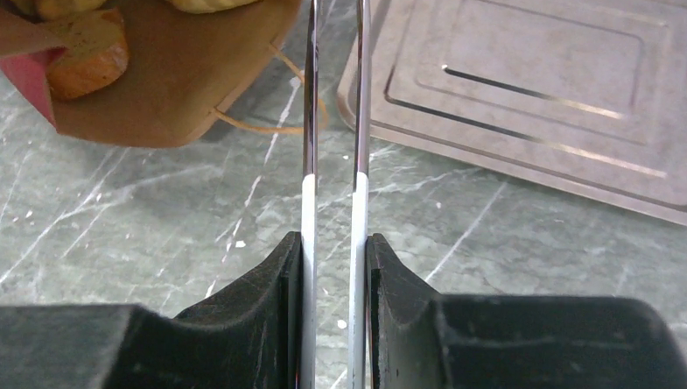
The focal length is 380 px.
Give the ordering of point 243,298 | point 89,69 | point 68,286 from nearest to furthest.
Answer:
1. point 243,298
2. point 89,69
3. point 68,286

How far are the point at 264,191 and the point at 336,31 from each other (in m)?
0.174

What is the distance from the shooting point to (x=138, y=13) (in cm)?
36.5

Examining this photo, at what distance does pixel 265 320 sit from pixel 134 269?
1.031ft

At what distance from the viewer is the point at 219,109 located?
1.071 feet

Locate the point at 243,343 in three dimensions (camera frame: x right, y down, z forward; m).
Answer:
(-0.017, 0.025, 0.064)

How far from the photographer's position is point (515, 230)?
0.322 meters

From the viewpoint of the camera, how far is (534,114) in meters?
0.341

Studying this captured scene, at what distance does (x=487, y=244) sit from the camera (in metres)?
0.321

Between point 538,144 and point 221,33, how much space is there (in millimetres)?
305

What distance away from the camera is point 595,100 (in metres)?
0.340

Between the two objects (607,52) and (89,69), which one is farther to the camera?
(607,52)

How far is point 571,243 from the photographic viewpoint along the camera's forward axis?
316 millimetres

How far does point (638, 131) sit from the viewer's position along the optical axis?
1.086 feet

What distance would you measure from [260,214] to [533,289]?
0.242m

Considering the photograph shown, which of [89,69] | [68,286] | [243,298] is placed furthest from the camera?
[68,286]

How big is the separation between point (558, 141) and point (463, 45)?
12.6cm

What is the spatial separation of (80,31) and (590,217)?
1.521ft

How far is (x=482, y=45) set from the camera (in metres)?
0.360

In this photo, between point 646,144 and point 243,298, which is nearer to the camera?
point 243,298

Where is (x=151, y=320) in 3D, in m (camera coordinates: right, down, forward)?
(-0.021, 0.014, 0.041)

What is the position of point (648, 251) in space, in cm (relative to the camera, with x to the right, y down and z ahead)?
(25.7, 4.8, 31.0)

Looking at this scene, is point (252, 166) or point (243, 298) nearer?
point (243, 298)
